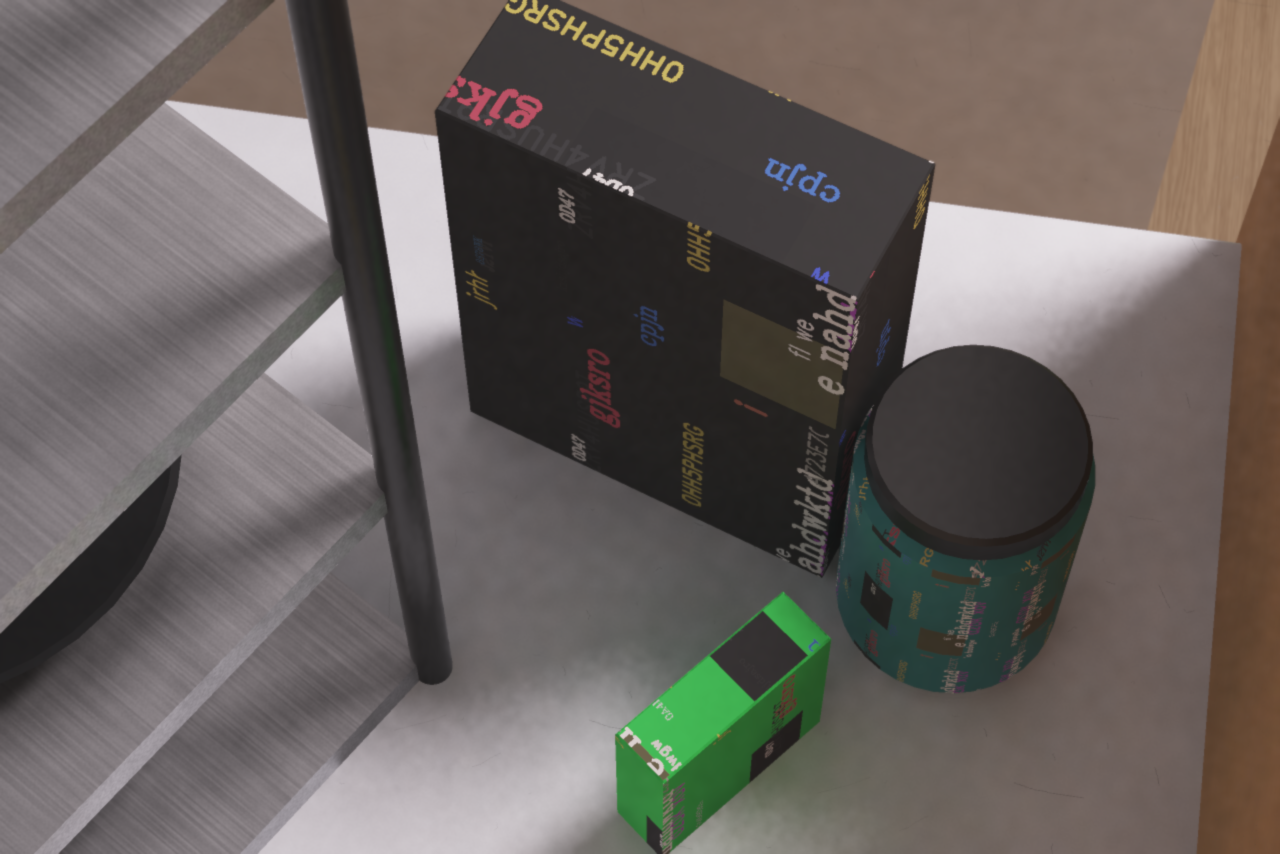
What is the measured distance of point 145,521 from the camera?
2.996ft

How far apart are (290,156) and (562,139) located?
0.912ft

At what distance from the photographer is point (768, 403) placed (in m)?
1.003

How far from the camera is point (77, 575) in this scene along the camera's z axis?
915 millimetres

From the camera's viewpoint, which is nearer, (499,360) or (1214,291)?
(499,360)

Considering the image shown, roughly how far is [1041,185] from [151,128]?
1.049 meters

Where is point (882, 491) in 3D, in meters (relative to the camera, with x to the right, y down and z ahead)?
(0.082, 0.022, 0.978)

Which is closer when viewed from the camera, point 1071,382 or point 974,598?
point 974,598

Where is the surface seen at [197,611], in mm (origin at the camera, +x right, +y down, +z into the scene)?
(-141, 59, 923)

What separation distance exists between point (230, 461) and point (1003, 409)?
263 mm

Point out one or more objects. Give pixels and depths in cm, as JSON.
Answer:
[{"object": "box", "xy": [721, 724], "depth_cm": 99.1}]

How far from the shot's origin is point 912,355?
3.766 feet

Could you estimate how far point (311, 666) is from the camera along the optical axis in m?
1.072

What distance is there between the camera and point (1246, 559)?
1030 mm

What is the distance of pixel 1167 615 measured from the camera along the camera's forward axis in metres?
1.096

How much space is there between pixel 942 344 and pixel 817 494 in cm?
13.3

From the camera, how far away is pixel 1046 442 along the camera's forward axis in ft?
3.228
